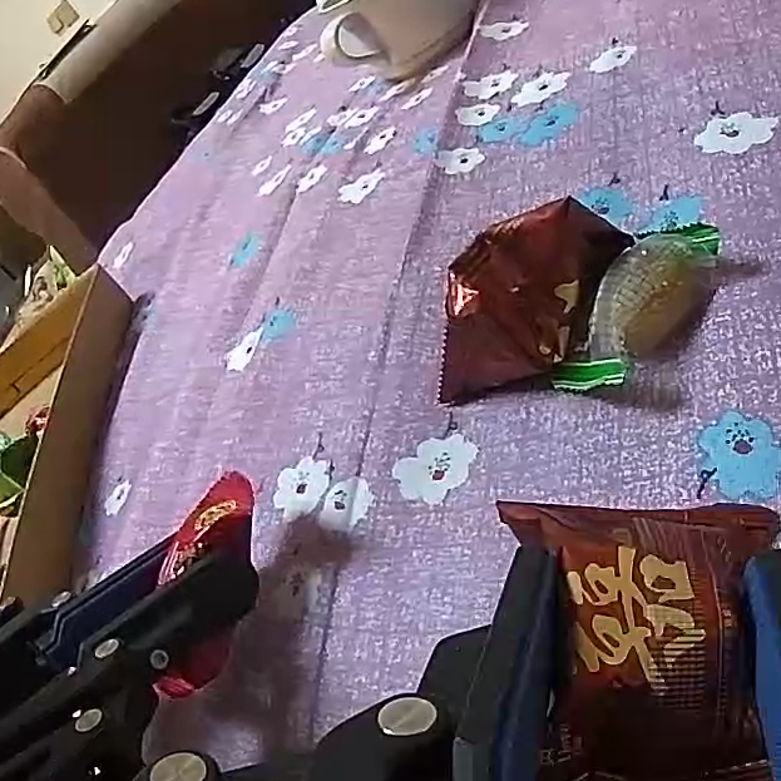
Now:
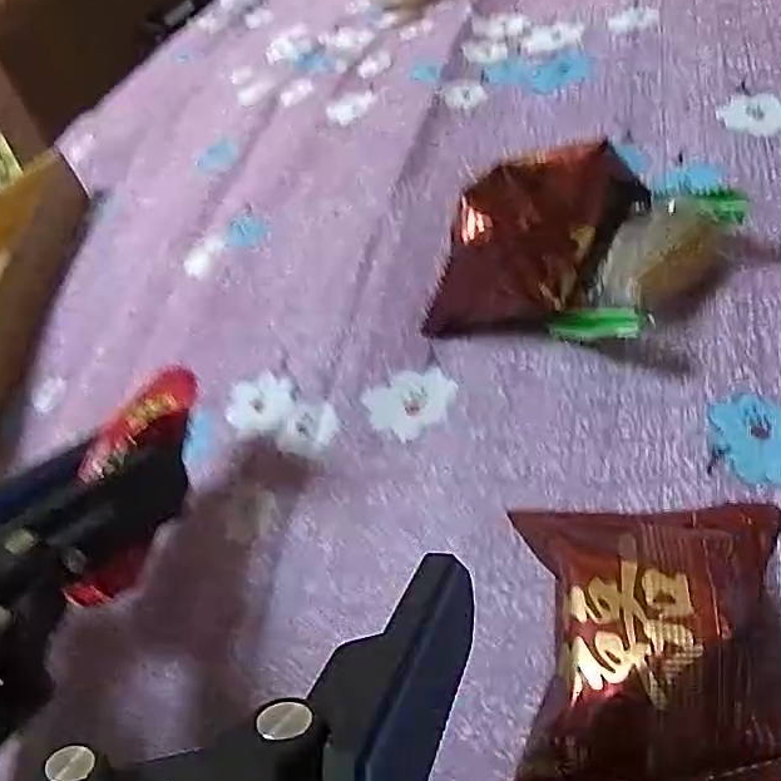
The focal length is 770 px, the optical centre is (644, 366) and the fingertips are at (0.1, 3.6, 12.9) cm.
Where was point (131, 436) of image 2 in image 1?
[197, 540]
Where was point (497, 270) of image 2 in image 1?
[492, 337]
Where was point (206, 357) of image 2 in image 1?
[251, 450]
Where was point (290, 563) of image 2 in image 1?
[338, 633]
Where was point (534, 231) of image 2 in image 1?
[522, 294]
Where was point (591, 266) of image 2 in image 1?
[581, 318]
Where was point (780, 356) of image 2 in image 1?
[759, 369]
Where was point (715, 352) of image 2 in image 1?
[701, 380]
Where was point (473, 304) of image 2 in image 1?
[477, 371]
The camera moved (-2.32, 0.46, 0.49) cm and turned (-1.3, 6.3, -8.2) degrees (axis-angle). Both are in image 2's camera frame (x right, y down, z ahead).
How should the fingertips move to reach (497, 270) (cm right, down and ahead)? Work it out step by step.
Same point in image 1: (492, 337)
Lens distortion: small
Corrected for the turn = (492, 337) rotated by (1.3, -6.3, 8.2) degrees = (409, 290)
Parallax in x = 409 - 497 = -88 px
Pixels from centre = 409 - 644 = -235 px
Depth = (focal length · move right - pixels from centre · move ahead) / parallax = (770 · (-2.32) - (-235) · 0.49) / (-88) = (-1786.4 - (-115.15)) / (-88) = -1671.25 / (-88) = 19.0 cm
Right of the camera = (x - centre x) · depth / focal length = (497 - 644) · 19.0 / 770 = -3.6 cm
Down from the camera = (y - centre y) · depth / focal length = (270 - 366) · 19.0 / 770 = -2.4 cm
From the fingertips = (right, down, depth) - fingertips = (-3.6, -2.4, 19.0) - (0.1, 3.6, 12.9) = (-3.7, -6.0, 6.1) cm
Would closing now pinch that exact spot? no
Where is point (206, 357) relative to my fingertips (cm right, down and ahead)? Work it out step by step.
Same point in image 1: (251, 450)
Lens distortion: too large to triangulate
Estimated depth ≈ 23.3 cm
Right of the camera ≈ -15.0 cm
Down from the camera ≈ -0.3 cm
From the fingertips = (right, down, depth) - fingertips = (-15.0, -0.3, 23.3) - (0.1, 3.6, 12.9) = (-15.1, -3.9, 10.4) cm
Would closing now pinch that exact spot? no
